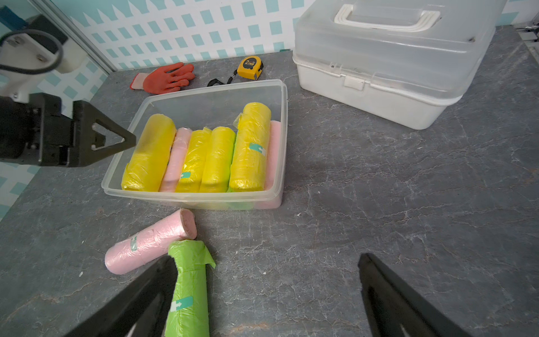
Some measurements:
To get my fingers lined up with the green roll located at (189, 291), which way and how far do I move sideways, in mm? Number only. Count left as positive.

+102

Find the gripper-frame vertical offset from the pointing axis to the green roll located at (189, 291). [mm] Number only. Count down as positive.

+167

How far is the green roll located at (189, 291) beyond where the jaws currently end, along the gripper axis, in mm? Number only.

90

